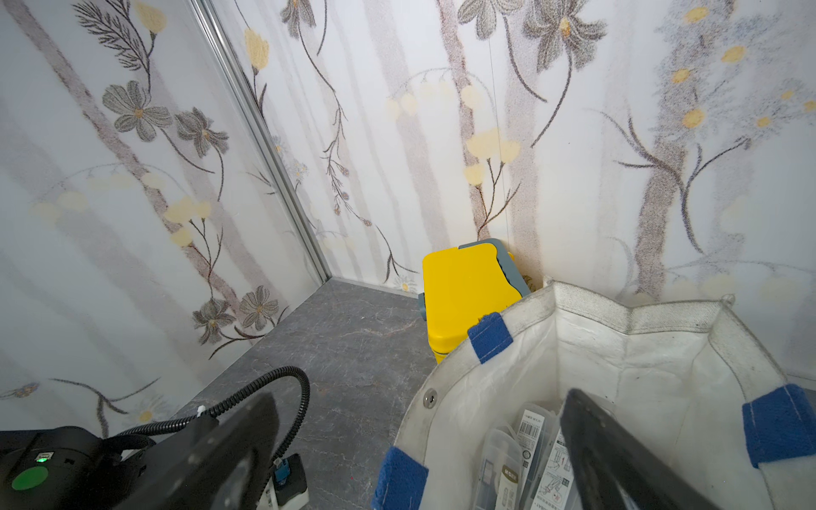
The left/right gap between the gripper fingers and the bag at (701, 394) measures 0.23 meters to the right.
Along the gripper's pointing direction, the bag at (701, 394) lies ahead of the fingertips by 0.10 meters.
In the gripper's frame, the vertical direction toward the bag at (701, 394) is down.
